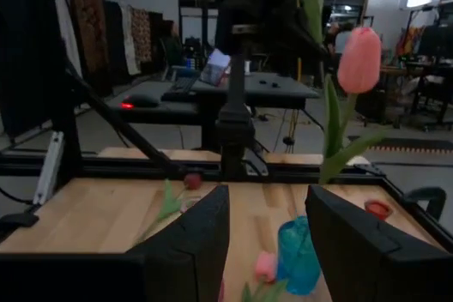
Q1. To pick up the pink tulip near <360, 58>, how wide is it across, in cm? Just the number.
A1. 2.7

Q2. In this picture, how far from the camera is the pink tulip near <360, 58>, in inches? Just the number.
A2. 7.6

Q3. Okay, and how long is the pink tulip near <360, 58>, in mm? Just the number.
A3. 44

